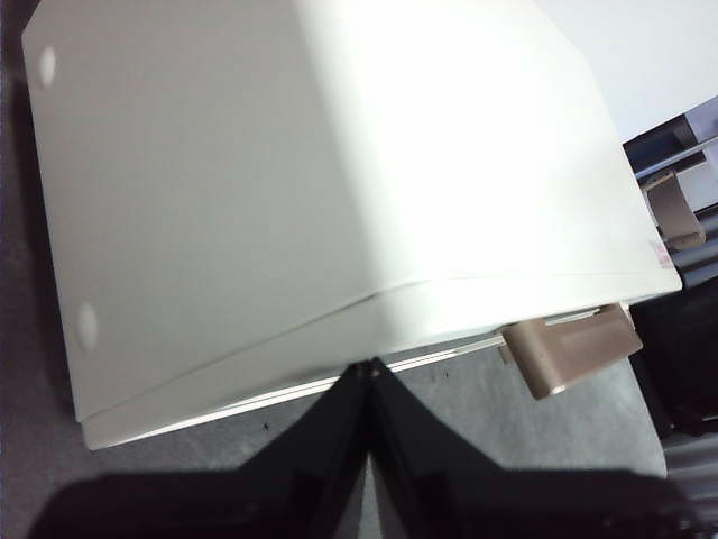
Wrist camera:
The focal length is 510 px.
What's the camera depth reading for the spot at pixel 272,71 in centimeters? Round it. 14
which one is more distant the spot at pixel 333,401 or the spot at pixel 53,508 spot at pixel 333,401
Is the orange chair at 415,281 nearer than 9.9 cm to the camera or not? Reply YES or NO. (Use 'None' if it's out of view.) None
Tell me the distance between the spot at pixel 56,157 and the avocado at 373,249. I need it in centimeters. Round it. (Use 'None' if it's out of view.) None
